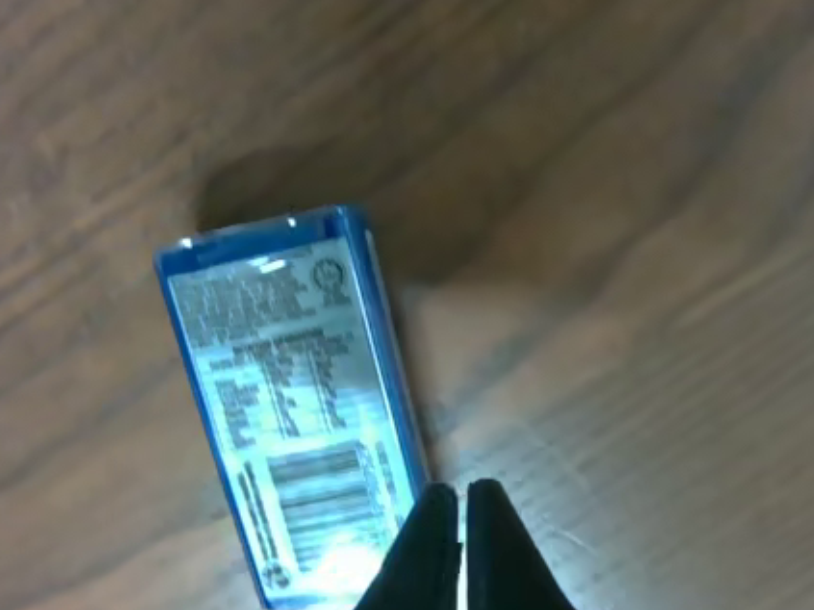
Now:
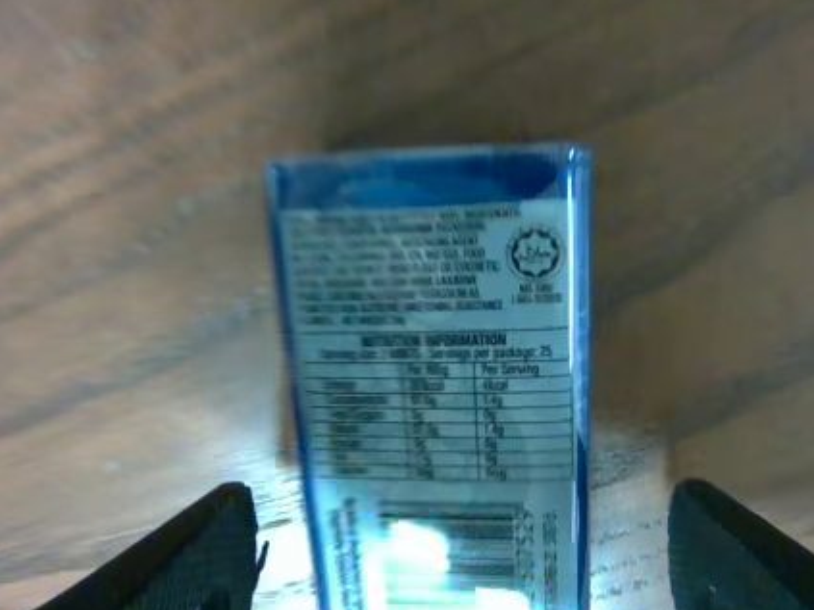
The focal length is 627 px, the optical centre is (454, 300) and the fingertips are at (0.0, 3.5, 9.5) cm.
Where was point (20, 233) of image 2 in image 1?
out of view
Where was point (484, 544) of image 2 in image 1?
[342, 474]
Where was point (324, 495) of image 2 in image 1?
[231, 464]
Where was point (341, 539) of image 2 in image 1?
[248, 493]
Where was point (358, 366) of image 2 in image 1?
[234, 369]
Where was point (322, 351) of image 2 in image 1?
[209, 363]
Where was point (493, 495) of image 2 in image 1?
[340, 438]
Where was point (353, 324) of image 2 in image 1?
[225, 341]
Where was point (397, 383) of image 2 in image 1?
[261, 375]
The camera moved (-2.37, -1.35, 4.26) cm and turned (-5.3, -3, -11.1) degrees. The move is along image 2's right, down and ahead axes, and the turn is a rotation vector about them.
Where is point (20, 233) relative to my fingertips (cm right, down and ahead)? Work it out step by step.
In image 1: out of view, so can't triangulate
Depth ≈ 10.3 cm
Right of the camera = (x - centre x) × depth / focal length = (20 - 454) × 10.3 / 627 = -7.1 cm
Down from the camera = (y - centre y) × depth / focal length = (233 - 300) × 10.3 / 627 = -1.1 cm
Offset = (right, down, depth) - fingertips = (-7.1, -1.1, 10.3) - (0.0, 3.5, 9.5) = (-7.1, -4.6, 0.8) cm
Between the fingers? no
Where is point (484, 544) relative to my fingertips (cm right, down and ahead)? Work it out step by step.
In image 1: (342, 474)
Lens distortion: small
Without the rotation = (342, 474) rotated by (5.3, 3, 11.1) degrees = (352, 391)
Disparity in y = 391 - 544 = -153 px
Pixels from centre = 391 - 300 = 91 px
Depth = (focal length × move down - pixels from centre × move ahead) / disparity = (627 × (-1.35) - 91 × 4.26) / (-153) = (-846.45 - 387.66) / (-153) = -1234.11 / (-153) = 8.1 cm
Right of the camera = (x - centre x) × depth / focal length = (484 - 454) × 8.1 / 627 = 0.4 cm
Down from the camera = (y - centre y) × depth / focal length = (544 - 300) × 8.1 / 627 = 3.2 cm
Offset = (right, down, depth) - fingertips = (0.4, 3.2, 8.1) - (0.0, 3.5, 9.5) = (0.4, -0.3, -1.4) cm
Between the fingers? yes
